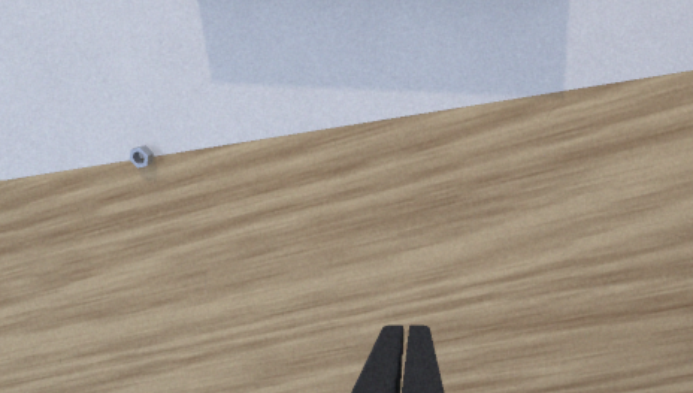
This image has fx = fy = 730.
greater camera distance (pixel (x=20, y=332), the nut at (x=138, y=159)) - Pixel (x=20, y=332)
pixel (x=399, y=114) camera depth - 0.451 m
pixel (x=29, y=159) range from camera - 0.555 m
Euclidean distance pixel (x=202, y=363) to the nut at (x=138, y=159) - 0.162 m
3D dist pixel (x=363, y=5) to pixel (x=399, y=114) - 0.067 m
